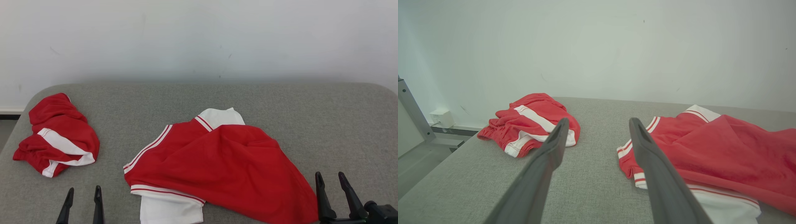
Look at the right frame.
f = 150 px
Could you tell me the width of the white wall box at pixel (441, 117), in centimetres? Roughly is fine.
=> 10
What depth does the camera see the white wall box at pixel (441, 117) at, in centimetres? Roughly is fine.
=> 74
